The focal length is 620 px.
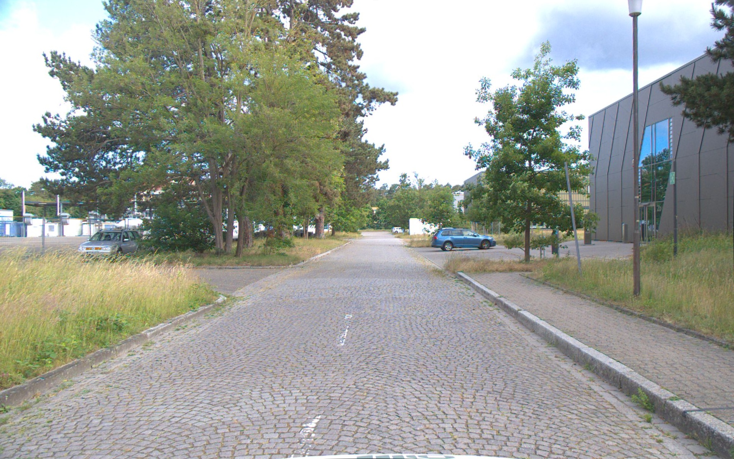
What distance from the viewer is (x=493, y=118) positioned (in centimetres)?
2335

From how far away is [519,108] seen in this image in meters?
21.9

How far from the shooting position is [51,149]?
33146 millimetres

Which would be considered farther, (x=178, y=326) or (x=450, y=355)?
(x=178, y=326)

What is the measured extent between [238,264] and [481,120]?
1115 centimetres

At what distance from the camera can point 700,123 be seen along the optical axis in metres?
15.9

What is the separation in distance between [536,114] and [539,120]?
0.74m

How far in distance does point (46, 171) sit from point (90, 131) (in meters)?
3.82

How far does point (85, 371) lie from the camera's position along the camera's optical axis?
7346 millimetres

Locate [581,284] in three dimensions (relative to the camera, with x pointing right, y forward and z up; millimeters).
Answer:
(4660, 13816, -1254)

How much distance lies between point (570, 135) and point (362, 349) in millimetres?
14937

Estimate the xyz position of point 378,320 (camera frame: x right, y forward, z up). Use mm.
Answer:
(89, 10354, -1512)

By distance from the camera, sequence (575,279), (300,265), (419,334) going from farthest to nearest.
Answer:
(300,265)
(575,279)
(419,334)

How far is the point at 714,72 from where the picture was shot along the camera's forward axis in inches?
582

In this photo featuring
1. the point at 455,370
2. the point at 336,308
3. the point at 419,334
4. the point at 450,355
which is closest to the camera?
the point at 455,370

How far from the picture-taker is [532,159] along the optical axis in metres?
21.7

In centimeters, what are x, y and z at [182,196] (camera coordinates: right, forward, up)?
(-942, 3059, 137)

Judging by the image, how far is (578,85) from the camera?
2241cm

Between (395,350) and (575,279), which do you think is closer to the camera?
(395,350)

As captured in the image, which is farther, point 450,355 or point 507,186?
point 507,186

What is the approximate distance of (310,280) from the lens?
1842cm

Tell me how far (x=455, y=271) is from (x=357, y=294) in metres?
8.03

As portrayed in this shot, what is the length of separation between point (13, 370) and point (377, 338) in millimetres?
4341
